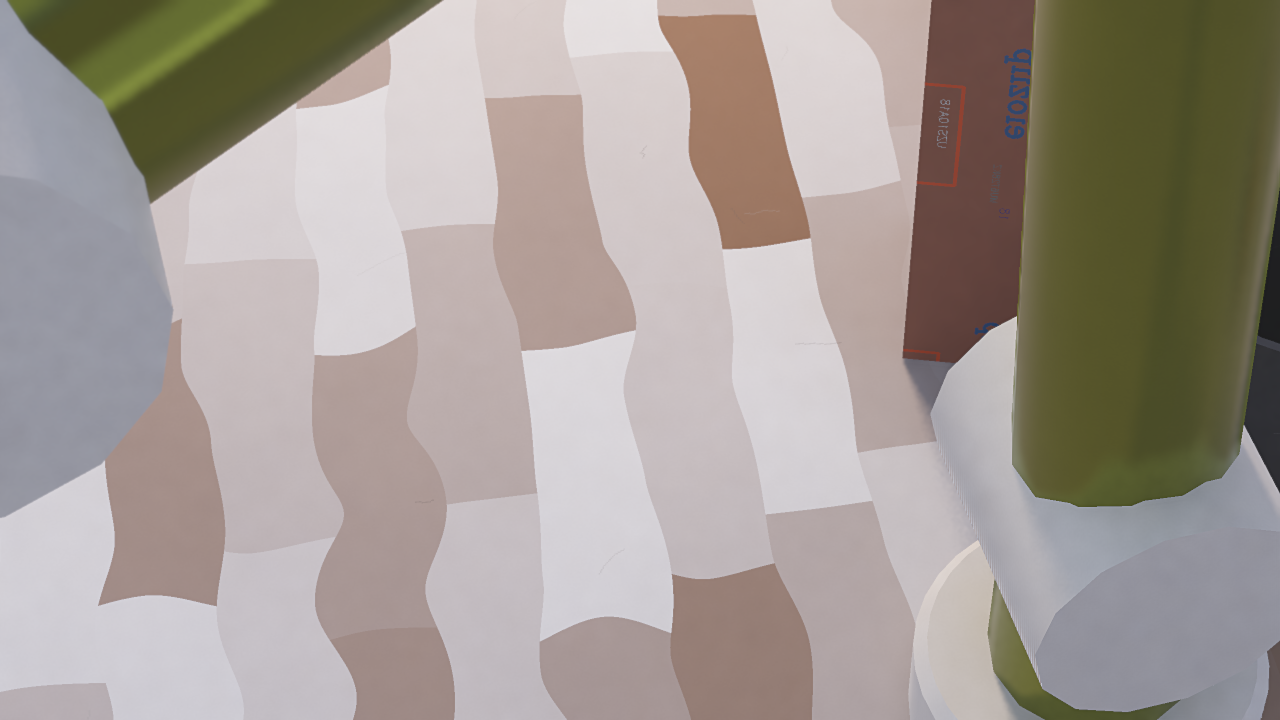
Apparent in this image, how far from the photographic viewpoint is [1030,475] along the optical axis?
0.809 m

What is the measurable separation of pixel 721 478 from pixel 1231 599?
22.0 cm

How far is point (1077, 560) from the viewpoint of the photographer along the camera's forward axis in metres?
0.793

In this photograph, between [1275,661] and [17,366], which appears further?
[1275,661]

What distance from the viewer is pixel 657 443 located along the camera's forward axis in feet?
3.267

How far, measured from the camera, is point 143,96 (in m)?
0.454

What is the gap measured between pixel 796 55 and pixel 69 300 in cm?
70.1

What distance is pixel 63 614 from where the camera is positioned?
0.953 m

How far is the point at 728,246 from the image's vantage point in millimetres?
1054

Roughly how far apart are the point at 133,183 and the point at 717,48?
0.683m

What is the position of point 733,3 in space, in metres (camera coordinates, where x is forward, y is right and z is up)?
(1.136, 0.036, 0.136)

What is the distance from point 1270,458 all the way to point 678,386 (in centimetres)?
20.1

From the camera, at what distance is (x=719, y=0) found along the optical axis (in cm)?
113.7

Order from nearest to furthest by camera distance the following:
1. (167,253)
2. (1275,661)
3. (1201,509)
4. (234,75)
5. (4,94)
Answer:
(4,94) → (234,75) → (1201,509) → (1275,661) → (167,253)

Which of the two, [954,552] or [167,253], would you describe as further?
[167,253]

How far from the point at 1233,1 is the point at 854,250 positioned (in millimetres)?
403

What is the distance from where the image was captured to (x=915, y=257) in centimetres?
97.9

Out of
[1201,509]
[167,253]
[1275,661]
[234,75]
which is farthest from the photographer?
[167,253]

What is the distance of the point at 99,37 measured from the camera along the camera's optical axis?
0.449 meters

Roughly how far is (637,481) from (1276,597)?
244 mm

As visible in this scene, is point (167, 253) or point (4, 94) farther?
point (167, 253)

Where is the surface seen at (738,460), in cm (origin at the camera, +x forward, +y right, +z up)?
(99.0, 3.3, -3.3)

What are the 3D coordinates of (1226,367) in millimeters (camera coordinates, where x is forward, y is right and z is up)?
(760, 150, -2)
